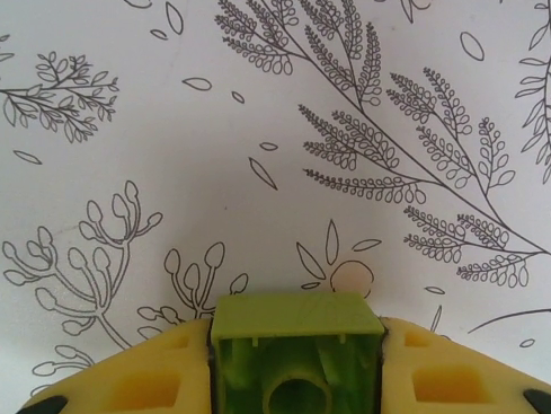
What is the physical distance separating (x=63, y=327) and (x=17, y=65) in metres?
0.06

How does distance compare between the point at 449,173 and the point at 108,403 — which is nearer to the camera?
the point at 108,403

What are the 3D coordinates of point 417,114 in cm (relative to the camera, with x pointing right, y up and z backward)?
(3.3, 2.1, -10.0)

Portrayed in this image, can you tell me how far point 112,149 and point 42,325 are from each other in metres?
0.04

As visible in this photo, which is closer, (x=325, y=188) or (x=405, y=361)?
(x=405, y=361)

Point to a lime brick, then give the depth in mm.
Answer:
(299,332), 76 mm

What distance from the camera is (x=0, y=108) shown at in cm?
9.1

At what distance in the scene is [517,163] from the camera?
0.343 ft

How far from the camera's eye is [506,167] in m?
0.10

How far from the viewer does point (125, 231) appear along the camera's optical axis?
9.8cm

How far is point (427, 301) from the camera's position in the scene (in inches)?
4.25

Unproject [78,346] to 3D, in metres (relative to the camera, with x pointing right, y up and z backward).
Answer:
(-0.044, -0.031, -0.101)

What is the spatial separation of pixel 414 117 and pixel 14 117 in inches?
3.43

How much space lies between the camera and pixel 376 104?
99 mm

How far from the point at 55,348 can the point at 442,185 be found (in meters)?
0.10

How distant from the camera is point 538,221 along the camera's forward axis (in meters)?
0.11

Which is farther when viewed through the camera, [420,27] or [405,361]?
[420,27]

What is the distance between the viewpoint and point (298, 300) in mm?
96
